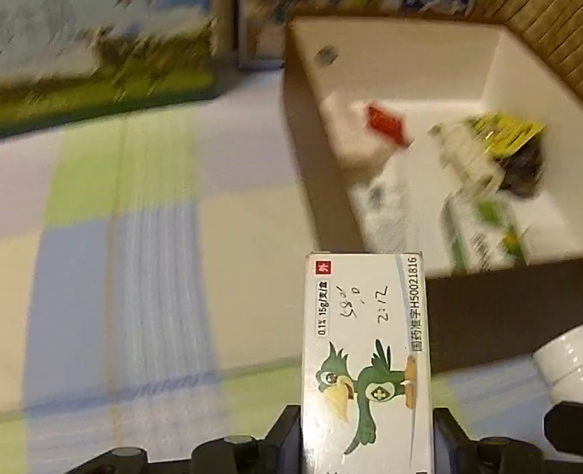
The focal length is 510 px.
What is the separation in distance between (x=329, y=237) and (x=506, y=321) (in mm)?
133

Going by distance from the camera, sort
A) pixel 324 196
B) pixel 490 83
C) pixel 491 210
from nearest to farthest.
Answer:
pixel 324 196, pixel 491 210, pixel 490 83

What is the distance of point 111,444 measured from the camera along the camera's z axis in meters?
0.296

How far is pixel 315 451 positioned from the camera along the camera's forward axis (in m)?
0.133

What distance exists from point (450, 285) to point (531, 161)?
0.268 metres

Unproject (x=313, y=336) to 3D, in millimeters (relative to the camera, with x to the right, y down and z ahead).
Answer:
(6, 30, 150)

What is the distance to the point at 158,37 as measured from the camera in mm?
488

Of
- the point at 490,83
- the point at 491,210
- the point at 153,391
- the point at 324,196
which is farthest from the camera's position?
the point at 490,83

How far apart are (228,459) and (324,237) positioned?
29.4 cm

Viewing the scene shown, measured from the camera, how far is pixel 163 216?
435mm

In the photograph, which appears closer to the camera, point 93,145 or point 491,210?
point 491,210

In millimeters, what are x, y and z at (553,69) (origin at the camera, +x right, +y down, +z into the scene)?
(247, -172, 436)

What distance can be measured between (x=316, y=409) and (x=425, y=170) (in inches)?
15.05

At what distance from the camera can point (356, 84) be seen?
54.0 centimetres

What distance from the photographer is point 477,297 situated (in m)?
0.262

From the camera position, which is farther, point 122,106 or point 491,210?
point 122,106

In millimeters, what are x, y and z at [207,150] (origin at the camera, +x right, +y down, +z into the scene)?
(-84, -86, 499)

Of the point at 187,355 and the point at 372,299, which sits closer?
the point at 372,299

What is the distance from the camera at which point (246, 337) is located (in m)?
0.354

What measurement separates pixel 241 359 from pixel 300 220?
0.140m

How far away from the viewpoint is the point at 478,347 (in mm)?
309

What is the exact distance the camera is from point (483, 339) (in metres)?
0.301

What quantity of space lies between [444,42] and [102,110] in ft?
1.235
